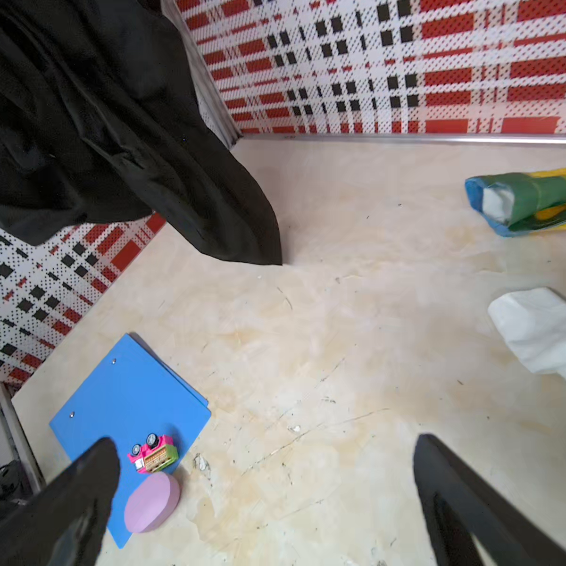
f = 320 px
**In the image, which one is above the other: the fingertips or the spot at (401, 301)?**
In the image, the spot at (401, 301) is above the fingertips.

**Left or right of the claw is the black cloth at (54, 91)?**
Left, judging by the image.

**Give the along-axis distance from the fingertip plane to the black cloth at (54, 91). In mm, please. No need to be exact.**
232 millimetres or so.

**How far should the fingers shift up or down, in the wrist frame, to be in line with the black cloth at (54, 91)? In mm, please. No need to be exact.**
Jog 97 millimetres up.

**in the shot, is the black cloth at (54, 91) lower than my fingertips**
No.

